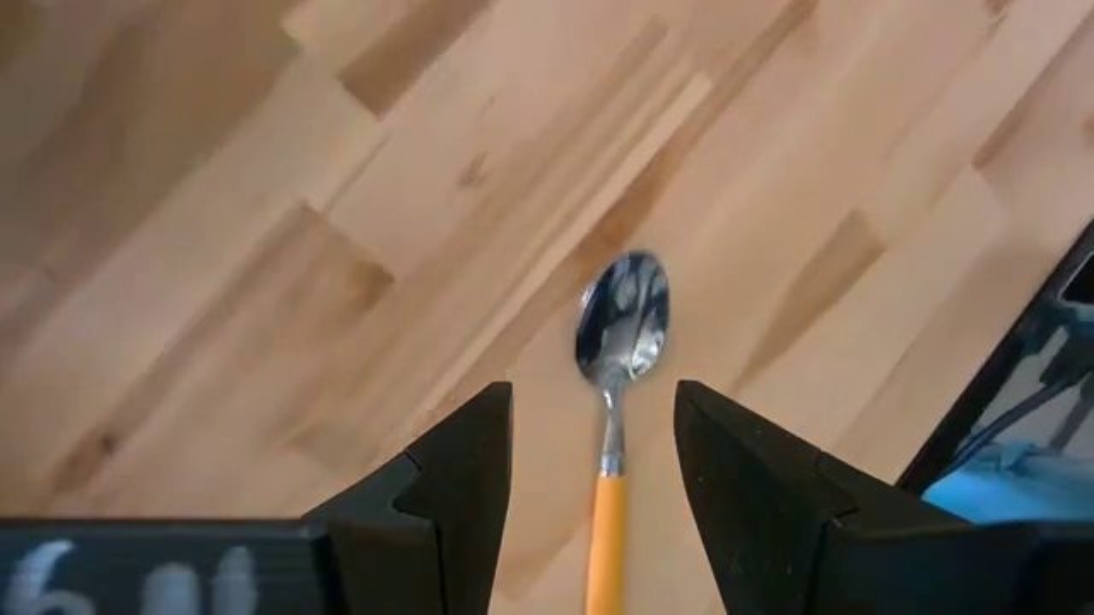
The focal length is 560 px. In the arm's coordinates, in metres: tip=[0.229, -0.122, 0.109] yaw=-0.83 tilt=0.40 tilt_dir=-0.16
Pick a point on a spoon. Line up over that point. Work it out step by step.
Spoon: pixel (624, 301)
Spot straight below the gripper: (481, 330)
Offset right in the picture ~ 0.061 m
Offset up in the picture ~ 0.011 m
Picture right, in the arm's axes = (cos(yaw), sin(yaw)) = (cos(-0.83), sin(-0.83)) = (0.675, -0.738)
Picture up, in the arm's axes = (-sin(yaw), cos(yaw)) = (0.738, 0.675)
Move = offset right * picture right + offset up * picture up = 0.061 * (0.675, -0.738) + 0.011 * (0.738, 0.675) = (0.049, -0.038) m
Goal = tip + move = (0.229, -0.122) + (0.049, -0.038) = (0.278, -0.160) m
Length of the move = sqrt(0.049**2 + (-0.038)**2) = 0.062 m
Already lined up (within 0.02 m)? 0.062 >= 0.02, so no
